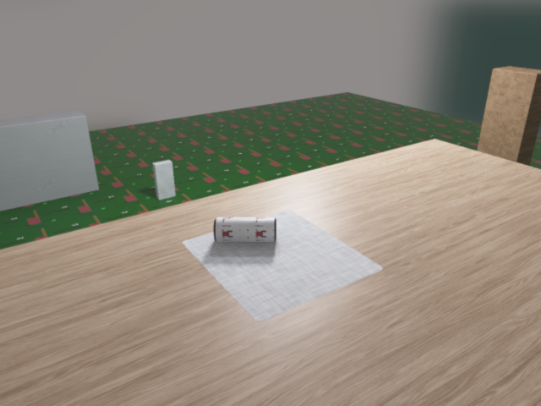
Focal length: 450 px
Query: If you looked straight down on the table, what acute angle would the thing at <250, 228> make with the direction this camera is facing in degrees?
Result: 89
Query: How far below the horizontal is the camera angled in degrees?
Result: 25
